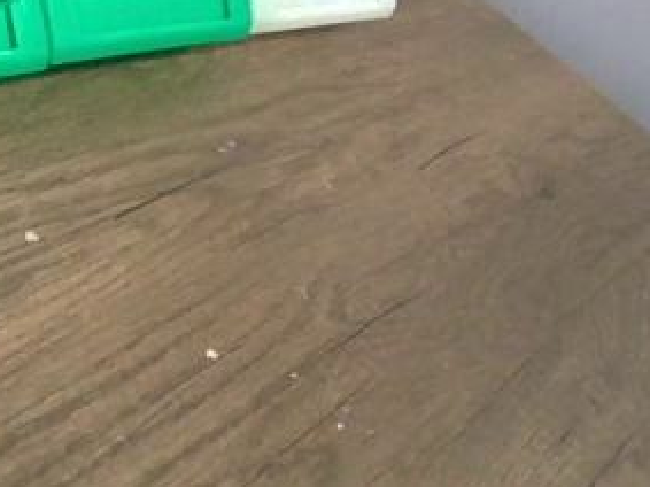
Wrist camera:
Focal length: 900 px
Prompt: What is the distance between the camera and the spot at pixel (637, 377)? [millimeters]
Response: 462 millimeters

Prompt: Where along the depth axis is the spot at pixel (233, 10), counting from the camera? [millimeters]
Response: 463 millimeters

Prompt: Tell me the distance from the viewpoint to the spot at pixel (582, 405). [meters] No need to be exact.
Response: 0.43 meters

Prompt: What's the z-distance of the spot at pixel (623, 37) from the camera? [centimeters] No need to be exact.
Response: 70 centimeters

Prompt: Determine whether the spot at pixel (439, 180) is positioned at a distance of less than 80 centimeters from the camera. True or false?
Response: true

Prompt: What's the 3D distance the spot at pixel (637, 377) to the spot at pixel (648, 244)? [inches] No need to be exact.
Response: 5 inches

